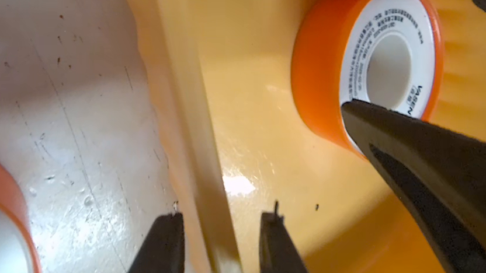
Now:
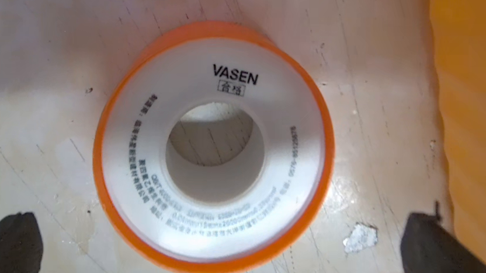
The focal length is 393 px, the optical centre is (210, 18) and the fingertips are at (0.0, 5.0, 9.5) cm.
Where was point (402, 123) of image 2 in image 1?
[143, 194]
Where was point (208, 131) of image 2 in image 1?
out of view
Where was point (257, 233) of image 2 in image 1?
out of view
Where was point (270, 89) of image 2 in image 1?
out of view
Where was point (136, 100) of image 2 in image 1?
out of view
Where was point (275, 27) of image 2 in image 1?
out of view
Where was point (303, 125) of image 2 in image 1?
[2, 255]
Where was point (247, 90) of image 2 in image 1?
out of view
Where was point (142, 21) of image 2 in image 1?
out of view
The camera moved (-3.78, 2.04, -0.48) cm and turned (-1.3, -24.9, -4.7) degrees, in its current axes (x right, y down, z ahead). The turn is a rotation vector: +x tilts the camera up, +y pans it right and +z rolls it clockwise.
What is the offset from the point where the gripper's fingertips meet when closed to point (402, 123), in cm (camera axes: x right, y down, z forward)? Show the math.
Match in image 1: (143, 194)
Lens distortion: small
Without the rotation = (143, 194) rotated by (1.3, 24.9, 4.7) degrees = (302, 187)
Shift in x = 302 - 402 = -100 px
Pixels from centre = 302 - 210 = 92 px
Depth = (focal length * move right - pixels from centre * move ahead) / shift = (393 * (-3.78) - 92 * (-0.48)) / (-100) = (-1485.54 - (-44.16)) / (-100) = -1441.38 / (-100) = 14.4 cm
Right of the camera ~ 7.1 cm
Down from the camera ~ 3.6 cm
Offset = (right, down, depth) - fingertips = (7.1, 3.6, 14.4) - (0.0, 5.0, 9.5) = (7.1, -1.4, 4.9) cm
Between the fingers? no
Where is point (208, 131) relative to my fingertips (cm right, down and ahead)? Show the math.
Match in image 1: out of view, so can't triangulate
Depth ~ 13.9 cm
Right of the camera ~ -0.1 cm
Down from the camera ~ 3.7 cm
Offset = (right, down, depth) - fingertips = (-0.1, 3.7, 13.9) - (0.0, 5.0, 9.5) = (-0.1, -1.3, 4.4) cm
Between the fingers? no
